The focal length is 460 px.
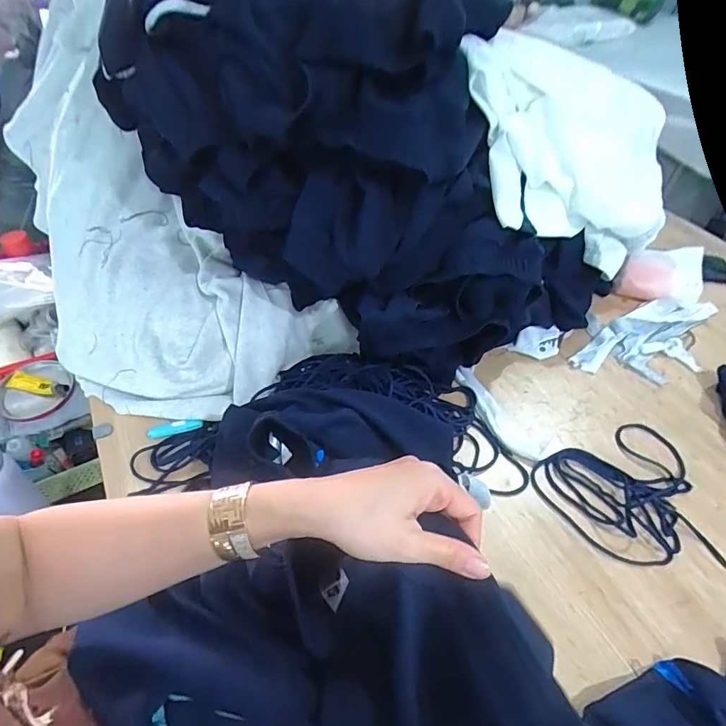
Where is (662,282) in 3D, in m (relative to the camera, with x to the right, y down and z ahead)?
(0.485, -0.130, 0.783)

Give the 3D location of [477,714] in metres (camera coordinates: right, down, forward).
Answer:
(0.084, 0.261, 0.335)

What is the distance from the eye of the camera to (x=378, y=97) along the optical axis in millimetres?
482

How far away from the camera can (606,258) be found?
671mm

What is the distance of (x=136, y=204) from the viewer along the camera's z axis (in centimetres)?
67.1

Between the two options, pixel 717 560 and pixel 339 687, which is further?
pixel 717 560

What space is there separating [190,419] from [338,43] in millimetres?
445

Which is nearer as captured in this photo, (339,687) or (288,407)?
(339,687)

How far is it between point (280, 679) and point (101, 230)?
2.015 feet

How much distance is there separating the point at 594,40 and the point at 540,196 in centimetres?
153.6

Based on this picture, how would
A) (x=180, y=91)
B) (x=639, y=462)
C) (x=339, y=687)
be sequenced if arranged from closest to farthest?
1. (x=339, y=687)
2. (x=180, y=91)
3. (x=639, y=462)

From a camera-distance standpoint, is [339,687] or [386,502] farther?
[339,687]

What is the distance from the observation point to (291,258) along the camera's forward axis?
55.2 centimetres

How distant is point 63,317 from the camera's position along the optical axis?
668mm

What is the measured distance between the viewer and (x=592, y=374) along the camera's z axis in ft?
2.28

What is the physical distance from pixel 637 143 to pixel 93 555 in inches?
32.69

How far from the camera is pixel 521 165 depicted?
622 millimetres

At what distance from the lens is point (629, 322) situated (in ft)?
2.46

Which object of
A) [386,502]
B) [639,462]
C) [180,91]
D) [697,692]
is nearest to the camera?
[386,502]

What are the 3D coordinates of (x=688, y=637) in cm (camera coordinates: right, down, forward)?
(31.8, 27.0, 45.7)

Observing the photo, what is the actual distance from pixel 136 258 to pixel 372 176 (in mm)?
364

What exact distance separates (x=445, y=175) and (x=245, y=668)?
535mm

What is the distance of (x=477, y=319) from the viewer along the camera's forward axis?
59.9 centimetres
